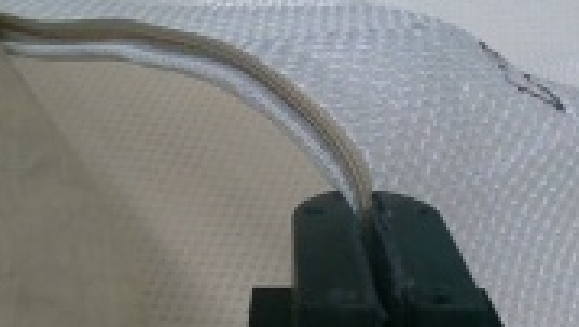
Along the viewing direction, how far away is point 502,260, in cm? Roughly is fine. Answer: 24
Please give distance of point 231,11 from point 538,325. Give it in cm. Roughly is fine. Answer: 17
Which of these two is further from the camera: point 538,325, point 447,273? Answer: point 538,325
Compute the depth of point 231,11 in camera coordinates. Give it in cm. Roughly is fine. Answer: 29
